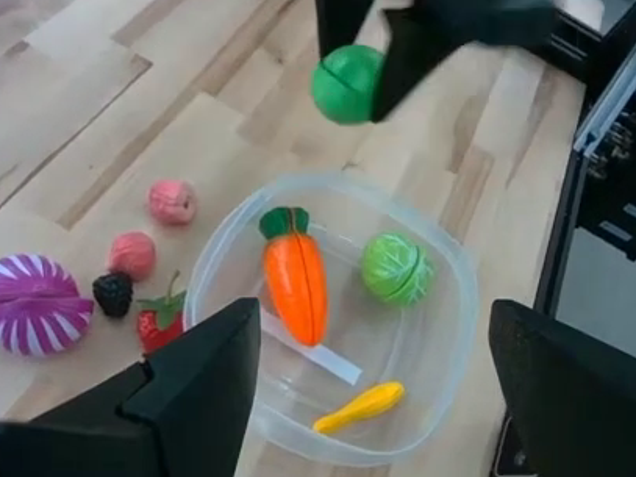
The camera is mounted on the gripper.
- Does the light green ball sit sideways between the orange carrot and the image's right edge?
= yes
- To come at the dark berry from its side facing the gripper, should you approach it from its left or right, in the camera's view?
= right
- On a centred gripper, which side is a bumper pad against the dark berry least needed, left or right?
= right
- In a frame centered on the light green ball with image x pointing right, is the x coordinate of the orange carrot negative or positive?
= negative
